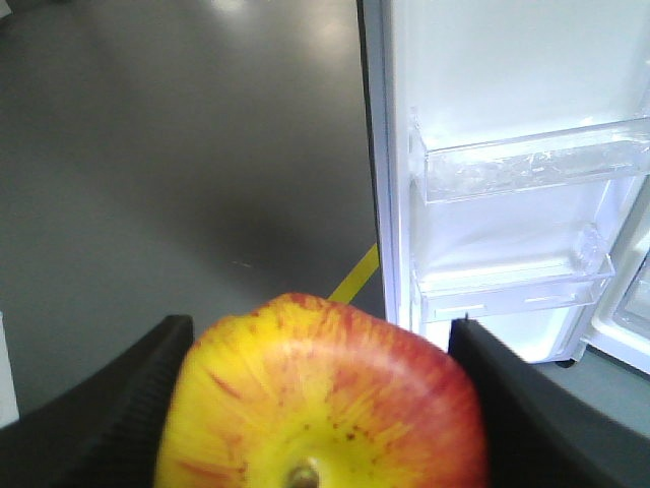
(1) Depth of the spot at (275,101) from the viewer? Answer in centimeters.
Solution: 197.4 cm
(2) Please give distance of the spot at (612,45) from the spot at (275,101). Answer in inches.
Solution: 61.1 in
